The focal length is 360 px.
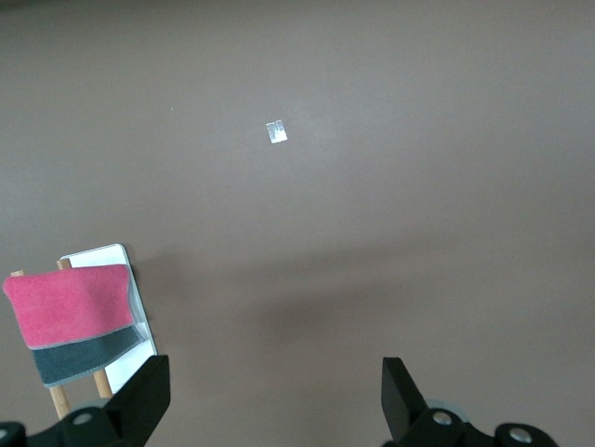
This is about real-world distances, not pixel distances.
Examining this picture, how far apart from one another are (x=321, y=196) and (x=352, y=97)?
154 millimetres

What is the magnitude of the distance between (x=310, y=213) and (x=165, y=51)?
323mm

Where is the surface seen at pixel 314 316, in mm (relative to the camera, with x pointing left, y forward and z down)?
(-23, 578, 142)

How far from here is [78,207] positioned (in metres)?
0.568

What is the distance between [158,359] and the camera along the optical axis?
0.141 metres

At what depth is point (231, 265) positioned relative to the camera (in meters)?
0.572

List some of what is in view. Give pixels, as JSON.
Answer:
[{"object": "tray", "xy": [126, 369]}]

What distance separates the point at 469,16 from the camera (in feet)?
1.671

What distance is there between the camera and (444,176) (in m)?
0.541

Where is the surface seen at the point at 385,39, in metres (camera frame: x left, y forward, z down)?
(-0.123, 0.518, -0.271)

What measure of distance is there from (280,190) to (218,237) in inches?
4.77

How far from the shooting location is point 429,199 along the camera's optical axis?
0.546 metres

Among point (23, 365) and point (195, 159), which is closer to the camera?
point (195, 159)

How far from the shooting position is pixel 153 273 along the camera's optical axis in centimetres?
57.8

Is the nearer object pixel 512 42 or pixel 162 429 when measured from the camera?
pixel 512 42

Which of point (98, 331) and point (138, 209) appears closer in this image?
point (98, 331)

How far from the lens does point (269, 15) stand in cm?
51.9

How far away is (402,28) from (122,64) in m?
0.416
